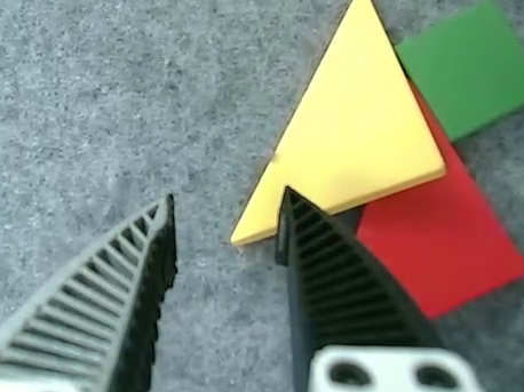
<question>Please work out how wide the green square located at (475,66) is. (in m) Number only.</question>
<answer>0.034</answer>
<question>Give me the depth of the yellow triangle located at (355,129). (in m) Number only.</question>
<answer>0.158</answer>
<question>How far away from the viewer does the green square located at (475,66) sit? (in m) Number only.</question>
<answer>0.162</answer>
